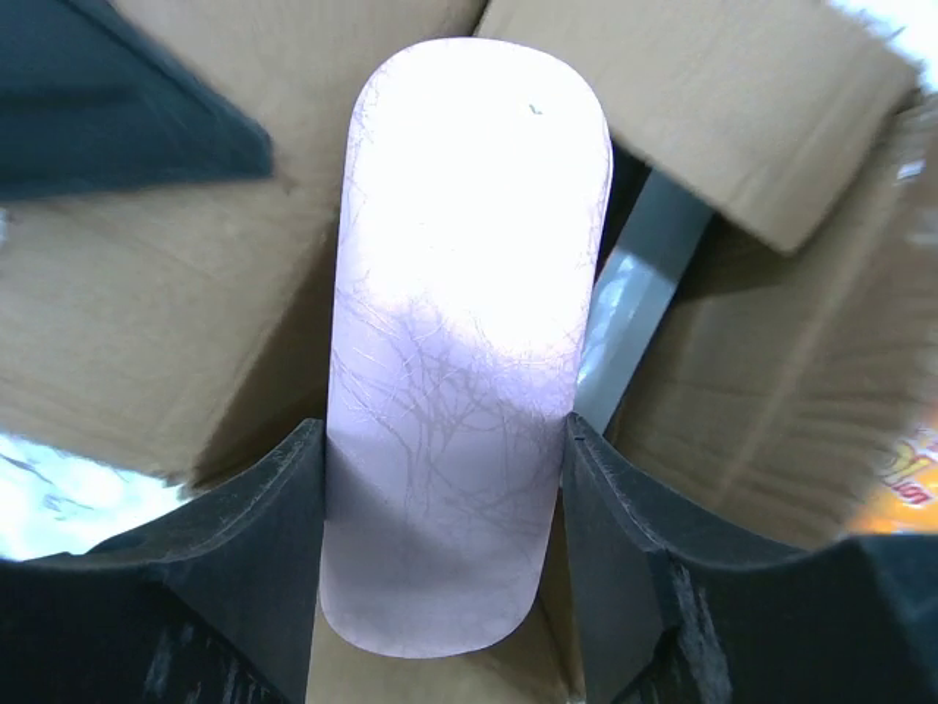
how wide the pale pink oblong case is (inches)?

about 2.4 inches

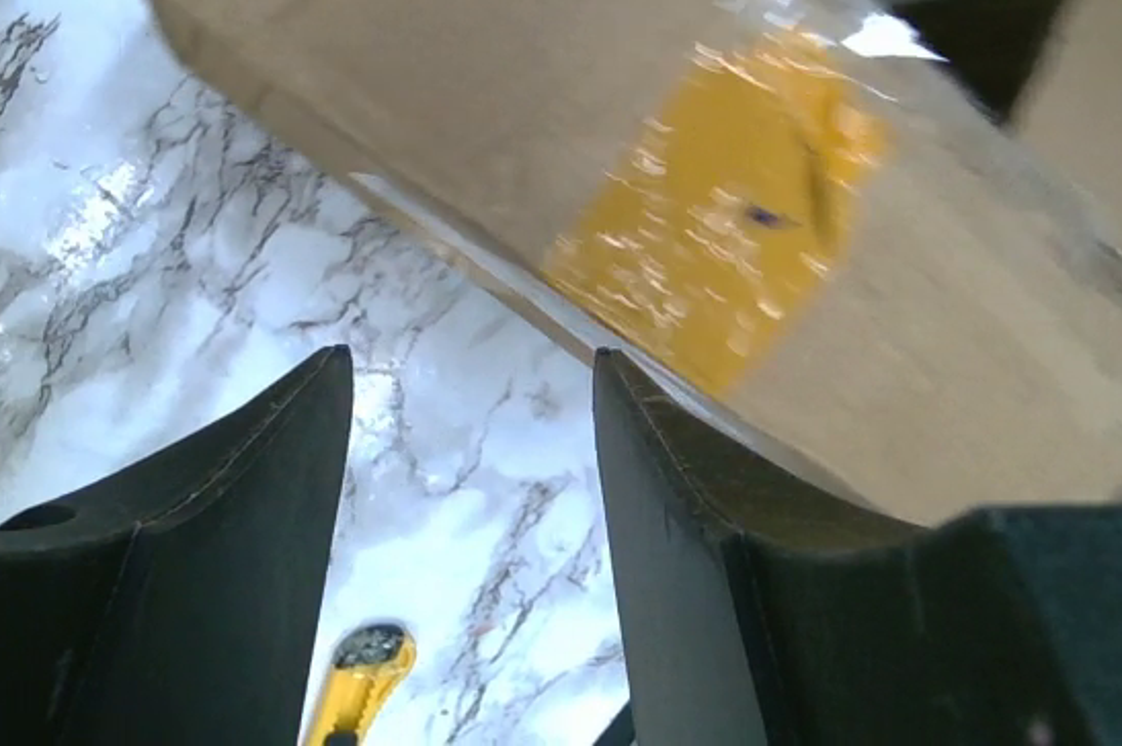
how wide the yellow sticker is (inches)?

about 2.5 inches

